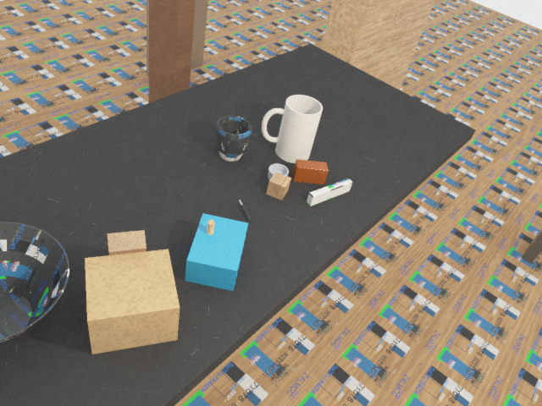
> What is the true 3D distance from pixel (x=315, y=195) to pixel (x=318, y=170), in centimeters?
6.2
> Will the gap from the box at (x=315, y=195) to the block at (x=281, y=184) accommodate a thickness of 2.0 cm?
yes
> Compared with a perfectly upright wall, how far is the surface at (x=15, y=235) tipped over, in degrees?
32
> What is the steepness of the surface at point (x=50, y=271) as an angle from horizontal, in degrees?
57
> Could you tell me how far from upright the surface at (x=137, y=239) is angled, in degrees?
67
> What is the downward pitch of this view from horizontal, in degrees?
42
